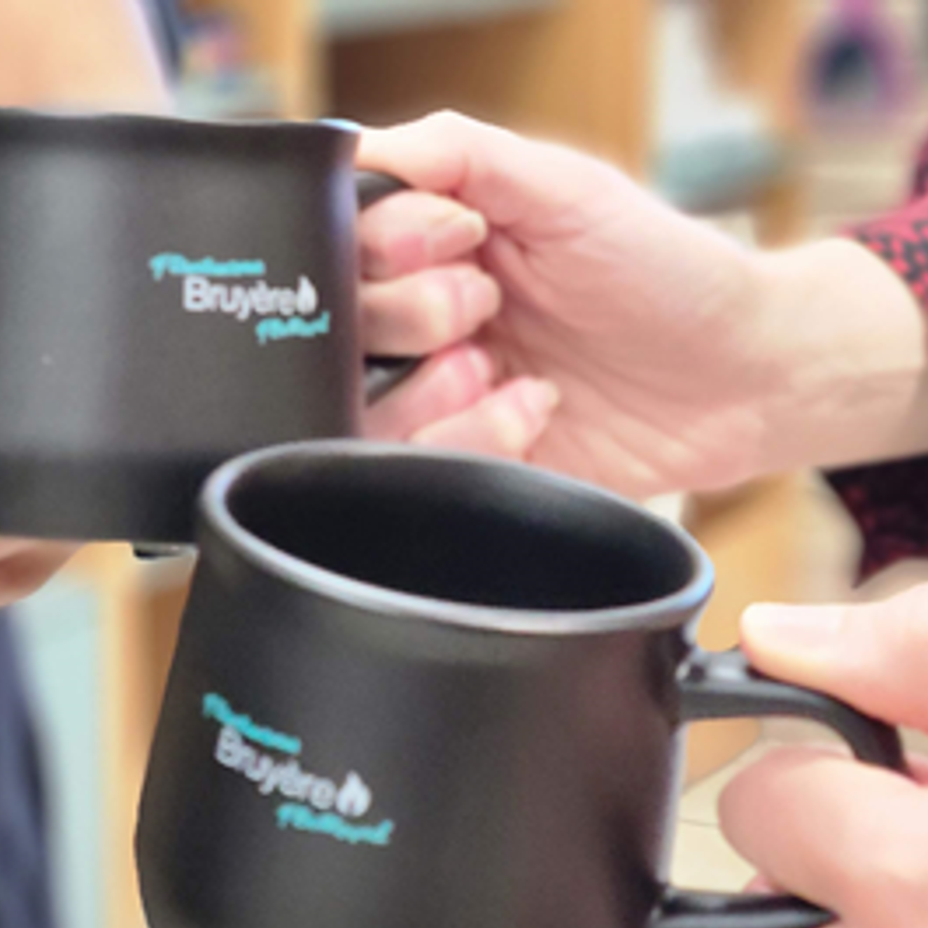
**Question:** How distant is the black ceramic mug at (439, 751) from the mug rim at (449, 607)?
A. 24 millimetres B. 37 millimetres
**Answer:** A

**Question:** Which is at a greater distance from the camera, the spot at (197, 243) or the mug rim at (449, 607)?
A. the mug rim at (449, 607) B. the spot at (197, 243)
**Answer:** B

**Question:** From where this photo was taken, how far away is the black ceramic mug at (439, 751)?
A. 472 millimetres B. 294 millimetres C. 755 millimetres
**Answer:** A

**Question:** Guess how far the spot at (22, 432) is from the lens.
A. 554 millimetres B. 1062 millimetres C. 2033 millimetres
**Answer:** A

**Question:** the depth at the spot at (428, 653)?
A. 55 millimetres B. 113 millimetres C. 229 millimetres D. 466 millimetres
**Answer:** D

